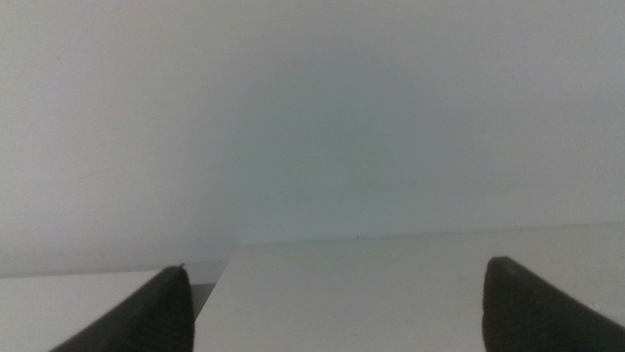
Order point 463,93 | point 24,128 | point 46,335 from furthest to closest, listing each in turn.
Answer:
point 24,128, point 463,93, point 46,335

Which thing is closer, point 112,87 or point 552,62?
point 552,62

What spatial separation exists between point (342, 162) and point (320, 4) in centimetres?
20.1

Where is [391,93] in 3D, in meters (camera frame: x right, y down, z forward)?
(0.100, -0.105, 0.604)

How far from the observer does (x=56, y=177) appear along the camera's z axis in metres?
0.683

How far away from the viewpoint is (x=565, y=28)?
0.554 m

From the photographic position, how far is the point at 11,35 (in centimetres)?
61.6

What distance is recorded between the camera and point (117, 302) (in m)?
0.582

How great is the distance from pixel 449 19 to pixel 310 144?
9.05 inches

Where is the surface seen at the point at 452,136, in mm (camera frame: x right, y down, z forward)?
(182, -51, 616)

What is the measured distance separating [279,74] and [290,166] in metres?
0.124

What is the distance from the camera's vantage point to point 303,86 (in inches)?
24.04

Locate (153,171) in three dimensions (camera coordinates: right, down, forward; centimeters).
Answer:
(-21.9, -0.6, 66.9)

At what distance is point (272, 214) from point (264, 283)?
120 millimetres

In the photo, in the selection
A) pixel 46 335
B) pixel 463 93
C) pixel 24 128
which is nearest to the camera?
pixel 46 335

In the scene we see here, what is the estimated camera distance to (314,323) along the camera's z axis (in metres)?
0.490

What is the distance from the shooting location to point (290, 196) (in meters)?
0.666

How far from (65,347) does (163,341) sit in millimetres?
21

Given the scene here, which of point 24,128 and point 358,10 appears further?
point 24,128

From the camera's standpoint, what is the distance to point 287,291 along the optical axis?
562 millimetres

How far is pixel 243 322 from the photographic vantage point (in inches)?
19.99

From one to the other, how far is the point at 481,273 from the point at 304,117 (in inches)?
11.42

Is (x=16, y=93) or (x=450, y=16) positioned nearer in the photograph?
(x=450, y=16)
